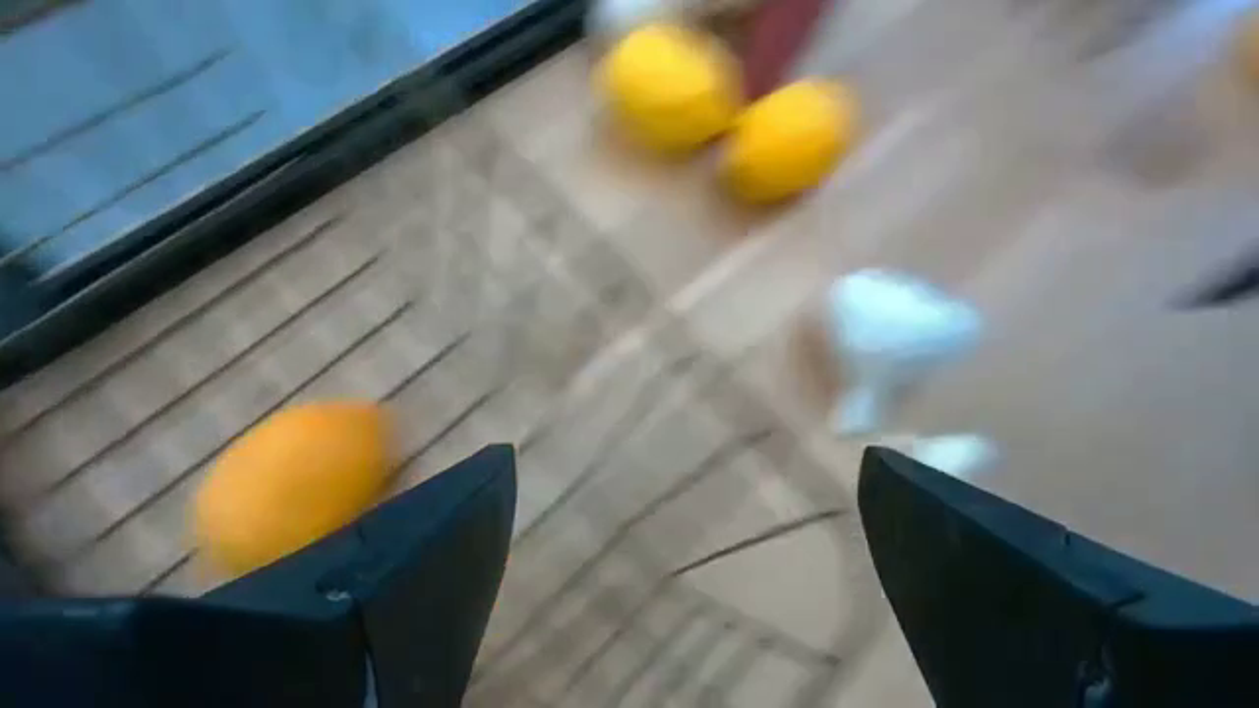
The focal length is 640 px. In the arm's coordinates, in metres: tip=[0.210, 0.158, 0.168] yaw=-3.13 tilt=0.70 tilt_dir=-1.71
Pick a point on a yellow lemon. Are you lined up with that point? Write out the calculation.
Yellow lemon: pixel (793, 134)
Going straight down, the gripper lands at: (610, 539)
Offset right in the image ≈ 0.079 m
Offset up in the image ≈ 0.181 m
Image right, in the arm's axes = (cos(yaw), sin(yaw)) = (cos(-3.13), sin(-3.13)) = (-1.000, -0.012)
Image up, in the arm's axes = (-sin(yaw), cos(yaw)) = (0.012, -1.000)
Move = offset right × image right + offset up × image up = 0.079 × (-1.000, -0.012) + 0.181 × (0.012, -1.000) = (-0.077, -0.182) m
Goal = tip + move = (0.210, 0.158) + (-0.077, -0.182) = (0.133, -0.024) m
Length of the move = √((-0.077)² + (-0.182)²) = 0.198 m
Lined up (within 0.02 m)? 0.198 ≥ 0.02, so no
